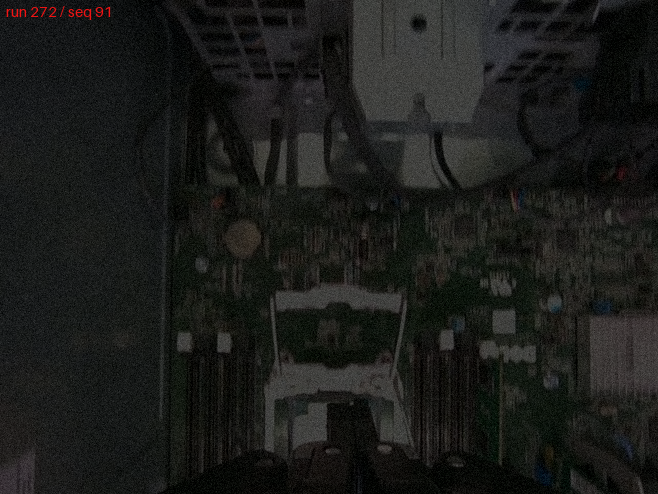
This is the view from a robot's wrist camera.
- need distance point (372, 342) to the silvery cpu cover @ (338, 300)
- ~3.0 cm
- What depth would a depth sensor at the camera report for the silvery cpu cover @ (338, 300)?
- ~22.6 cm
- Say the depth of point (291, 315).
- ~22.6 cm
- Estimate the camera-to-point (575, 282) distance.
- ~22.8 cm
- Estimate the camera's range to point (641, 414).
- ~22.5 cm
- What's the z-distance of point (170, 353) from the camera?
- ~22.4 cm
